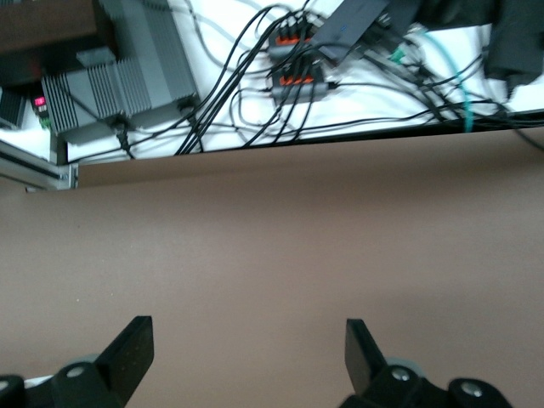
1. Based on this photo, what's the distance between the grey box at pixel (110,93) and pixel (427,89)?
That's roughly 53.8 centimetres.
2. Now find how far pixel (266,381) is from pixel (157,342).
Best guess: 17.9 centimetres.
3. How far from the camera would you say the grey box at pixel (110,93) is?
53.8 centimetres, roughly.
4. Need depth of pixel (427,89) from the camera.
It's 57.1 centimetres away.
5. From where this photo was taken, how far away is pixel (157,342)?
Depth: 51.1 centimetres.
6. How far is it from pixel (136,66) over to pixel (524,172)?
Looks like 67.3 centimetres.
7. What's the depth to pixel (524,172)?
Around 54.6 centimetres.
